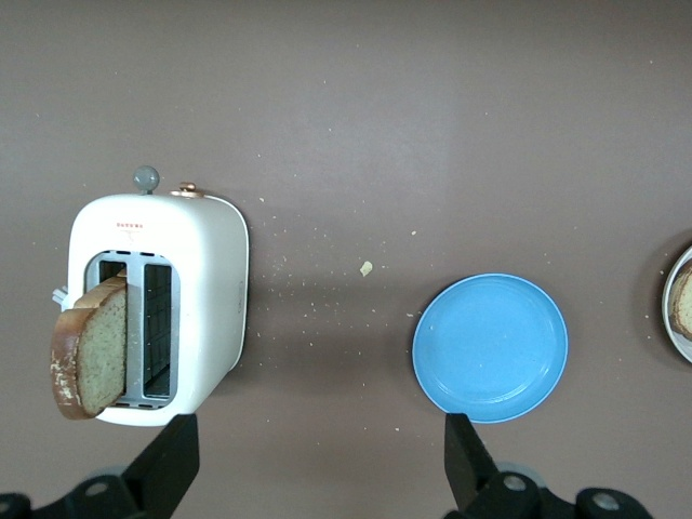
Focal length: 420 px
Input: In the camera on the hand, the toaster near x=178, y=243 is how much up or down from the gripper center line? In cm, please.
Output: up by 6.2 centimetres
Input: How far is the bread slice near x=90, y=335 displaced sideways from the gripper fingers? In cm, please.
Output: left by 19.7 centimetres
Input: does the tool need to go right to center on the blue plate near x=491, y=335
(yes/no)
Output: yes
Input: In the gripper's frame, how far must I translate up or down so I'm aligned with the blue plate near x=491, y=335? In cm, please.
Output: down by 6.4 centimetres
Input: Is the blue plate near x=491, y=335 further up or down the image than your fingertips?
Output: up
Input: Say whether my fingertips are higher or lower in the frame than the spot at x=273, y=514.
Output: higher
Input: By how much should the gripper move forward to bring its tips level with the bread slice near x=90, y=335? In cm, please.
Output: 16.8 centimetres
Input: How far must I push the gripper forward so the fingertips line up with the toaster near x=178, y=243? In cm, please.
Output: 21.5 centimetres
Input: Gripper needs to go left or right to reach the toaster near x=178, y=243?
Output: left
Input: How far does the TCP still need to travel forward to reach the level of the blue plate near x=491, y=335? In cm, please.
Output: 37.6 centimetres
